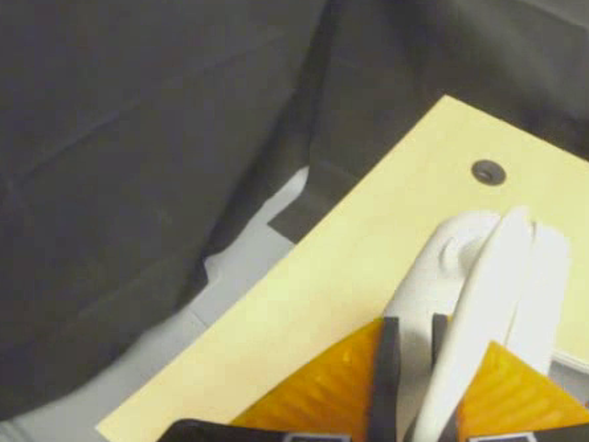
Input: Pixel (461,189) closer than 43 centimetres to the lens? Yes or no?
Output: No.
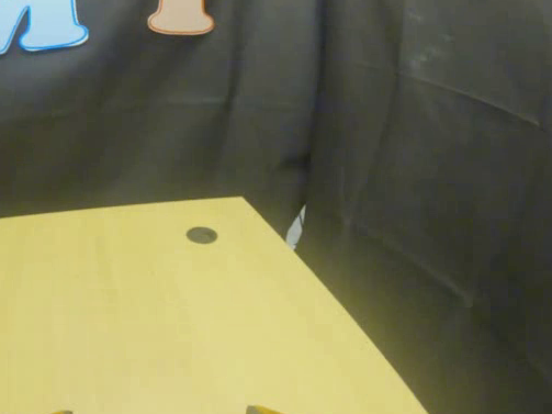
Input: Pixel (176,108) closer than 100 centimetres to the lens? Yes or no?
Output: Yes.
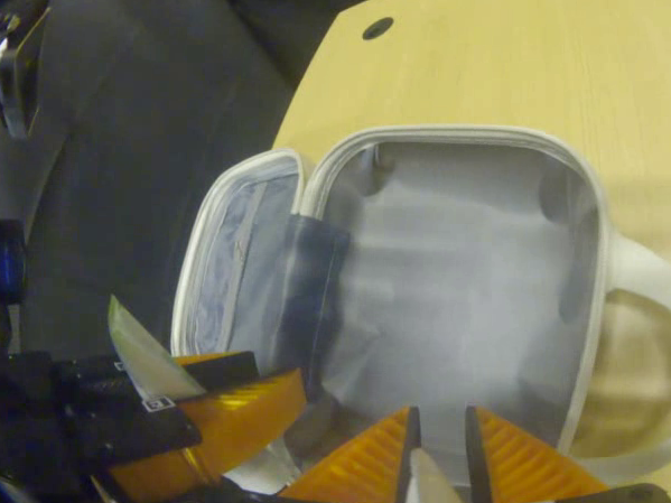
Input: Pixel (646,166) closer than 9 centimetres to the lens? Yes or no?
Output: No.
